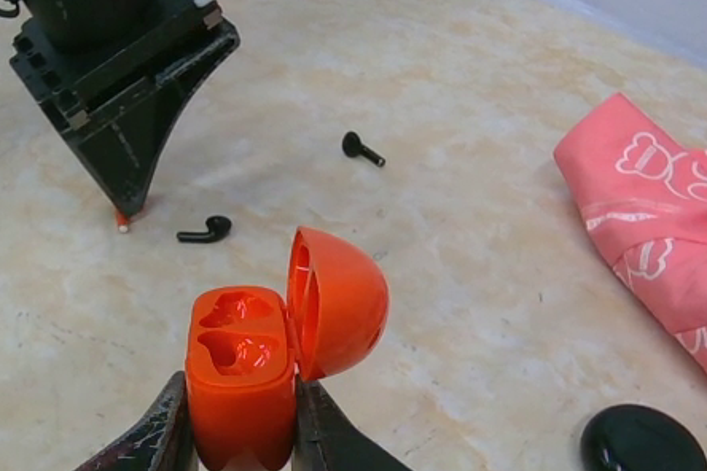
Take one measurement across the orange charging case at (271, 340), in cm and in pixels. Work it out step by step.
Real size ≈ 4.9 cm
Endpoints: (196, 441), (346, 242)
Size in the image = √((346 - 196)² + (441 - 242)²) = 249 px
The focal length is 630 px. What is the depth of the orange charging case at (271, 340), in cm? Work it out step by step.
Distance = focal length × real size / size in the image = 630 × 4.9 / 249 = 12.4 cm
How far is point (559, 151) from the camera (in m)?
0.382
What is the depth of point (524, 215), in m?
0.389
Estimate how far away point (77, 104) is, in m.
0.279
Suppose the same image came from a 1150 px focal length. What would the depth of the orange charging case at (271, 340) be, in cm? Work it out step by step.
Distance = focal length × real size / size in the image = 1150 × 4.9 / 249 = 22.6 cm
